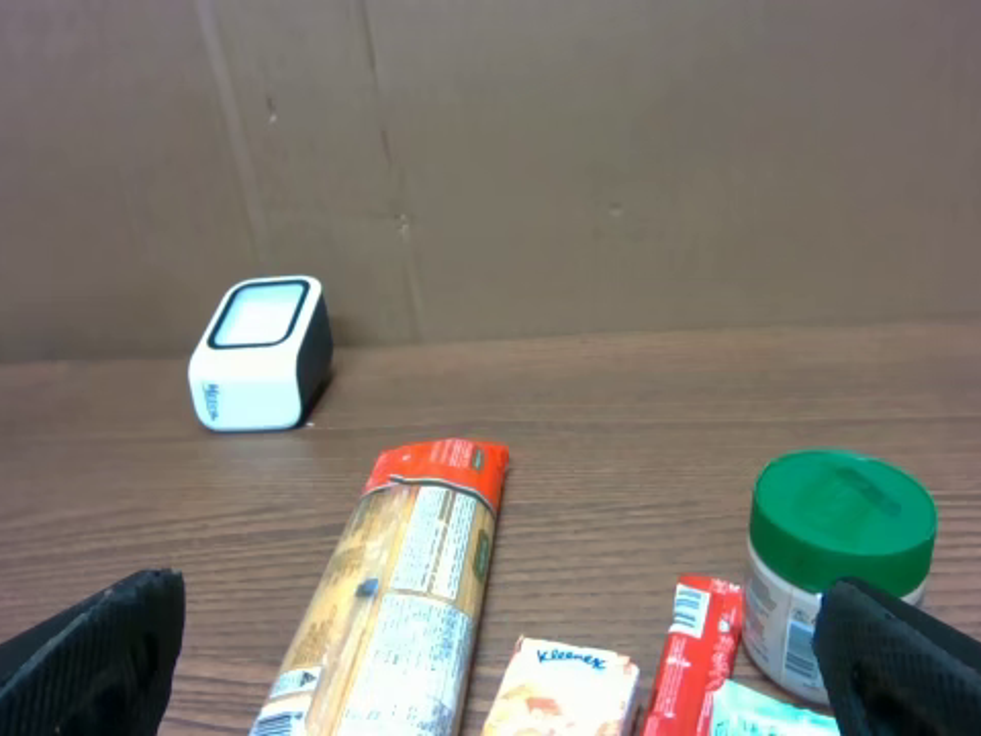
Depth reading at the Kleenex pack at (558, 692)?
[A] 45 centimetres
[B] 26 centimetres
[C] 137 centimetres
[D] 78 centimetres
B
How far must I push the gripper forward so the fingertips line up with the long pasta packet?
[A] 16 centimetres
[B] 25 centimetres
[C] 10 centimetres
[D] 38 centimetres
A
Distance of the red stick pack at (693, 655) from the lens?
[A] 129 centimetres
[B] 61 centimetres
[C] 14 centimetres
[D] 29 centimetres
D
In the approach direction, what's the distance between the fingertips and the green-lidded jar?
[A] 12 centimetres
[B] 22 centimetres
A
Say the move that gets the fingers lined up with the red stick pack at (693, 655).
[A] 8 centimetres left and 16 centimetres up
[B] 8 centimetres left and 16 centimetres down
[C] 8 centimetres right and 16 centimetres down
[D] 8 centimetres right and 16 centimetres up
C
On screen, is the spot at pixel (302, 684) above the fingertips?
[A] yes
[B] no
B
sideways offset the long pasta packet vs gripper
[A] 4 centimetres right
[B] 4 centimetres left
B
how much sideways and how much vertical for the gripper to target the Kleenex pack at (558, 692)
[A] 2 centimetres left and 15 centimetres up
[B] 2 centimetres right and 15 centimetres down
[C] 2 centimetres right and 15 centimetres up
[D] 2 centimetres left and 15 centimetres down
B
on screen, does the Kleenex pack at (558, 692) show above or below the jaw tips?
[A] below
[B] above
A
